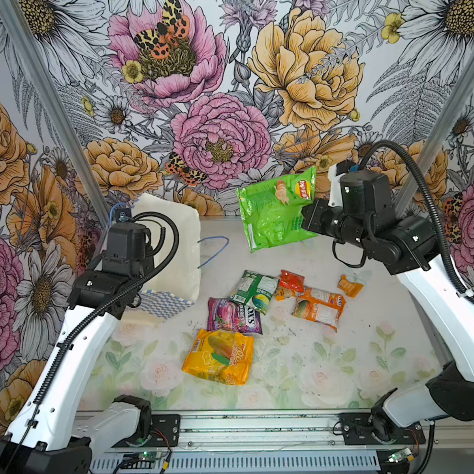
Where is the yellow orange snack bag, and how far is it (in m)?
(223, 356), 0.814 m
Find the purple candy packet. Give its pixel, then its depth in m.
(223, 315), 0.924 m
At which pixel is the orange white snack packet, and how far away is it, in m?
(317, 305), 0.940 m
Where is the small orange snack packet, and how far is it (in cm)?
(352, 289), 101.2 cm
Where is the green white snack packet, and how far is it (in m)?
(253, 289), 0.974 m
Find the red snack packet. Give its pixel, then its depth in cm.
(288, 280), 100.6 cm
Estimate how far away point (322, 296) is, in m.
0.974
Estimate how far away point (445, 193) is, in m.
0.980
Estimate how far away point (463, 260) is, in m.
0.905
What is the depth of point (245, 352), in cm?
84.6
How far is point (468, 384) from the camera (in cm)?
42.8
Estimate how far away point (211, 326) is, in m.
0.917
